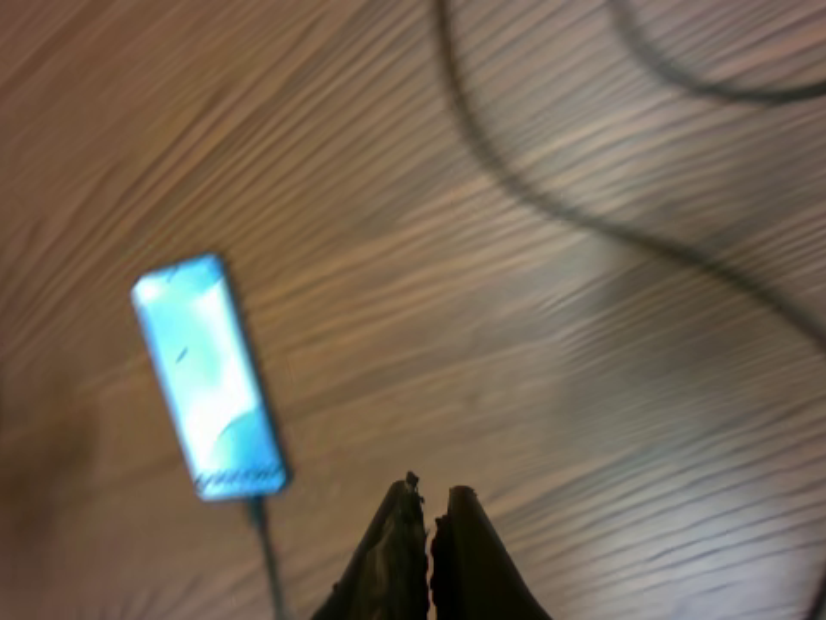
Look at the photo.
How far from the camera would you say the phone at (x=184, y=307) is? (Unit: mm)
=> 358 mm
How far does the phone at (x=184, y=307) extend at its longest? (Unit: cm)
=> 15.9 cm
